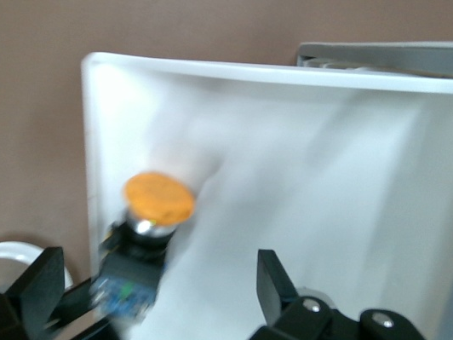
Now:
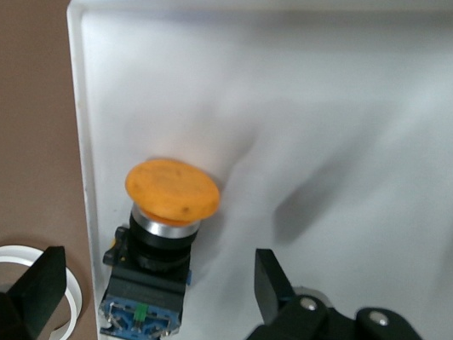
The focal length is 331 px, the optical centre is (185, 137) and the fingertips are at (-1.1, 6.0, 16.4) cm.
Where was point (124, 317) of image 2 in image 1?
[113, 292]
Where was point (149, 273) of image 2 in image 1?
[135, 261]
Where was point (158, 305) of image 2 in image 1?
[141, 284]
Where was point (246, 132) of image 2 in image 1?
[216, 157]
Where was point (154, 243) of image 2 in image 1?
[140, 239]
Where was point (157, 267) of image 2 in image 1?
[142, 256]
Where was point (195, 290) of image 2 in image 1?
[168, 274]
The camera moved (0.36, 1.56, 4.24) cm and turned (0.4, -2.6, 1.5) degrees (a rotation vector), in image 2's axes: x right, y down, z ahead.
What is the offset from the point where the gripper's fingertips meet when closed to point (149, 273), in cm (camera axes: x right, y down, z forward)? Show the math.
Match in image 1: (135, 261)
Lens distortion: too large to triangulate
Depth ≈ 16.7 cm
Right of the camera = (x - centre x) * depth / focal length = (149 - 185) * 16.7 / 331 = -1.8 cm
Down from the camera = (y - centre y) * depth / focal length = (273 - 137) * 16.7 / 331 = 6.9 cm
Offset = (right, down, depth) - fingertips = (-1.8, 6.9, 16.7) - (-1.1, 6.0, 16.4) = (-0.7, 0.9, 0.3) cm
Between the fingers? yes
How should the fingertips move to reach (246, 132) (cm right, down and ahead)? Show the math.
Match in image 1: (216, 157)
Lens distortion: small
Without the rotation = (216, 157) rotated by (-0.4, 2.6, -1.5) degrees = (232, 158)
Shift in y = 158 - 132 = 26 px
Pixels from centre = 158 - 137 = 21 px
Depth = (focal length * move down - pixels from centre * move ahead) / shift = (331 * 1.56 - 21 * 4.24) / 26 = (516.36 - 89.04) / 26 = 427.32 / 26 = 16.4 cm
Right of the camera = (x - centre x) * depth / focal length = (246 - 185) * 16.4 / 331 = 3.0 cm
Down from the camera = (y - centre y) * depth / focal length = (132 - 137) * 16.4 / 331 = -0.2 cm
Offset = (right, down, depth) - fingertips = (3.0, -0.2, 16.4) - (-1.1, 6.0, 16.4) = (4.1, -6.2, 0.0) cm
Between the fingers? no
